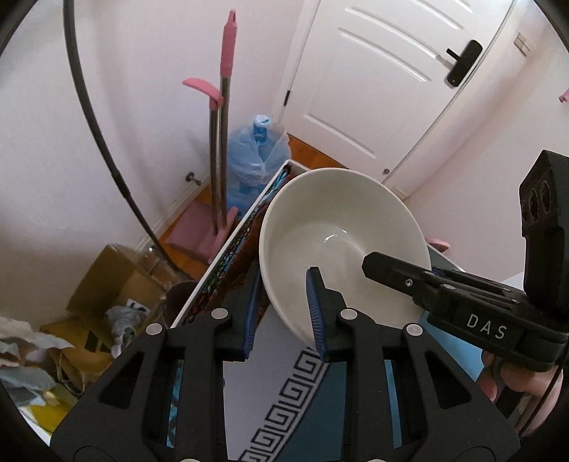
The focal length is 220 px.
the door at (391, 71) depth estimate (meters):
0.733
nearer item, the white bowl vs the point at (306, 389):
point at (306, 389)
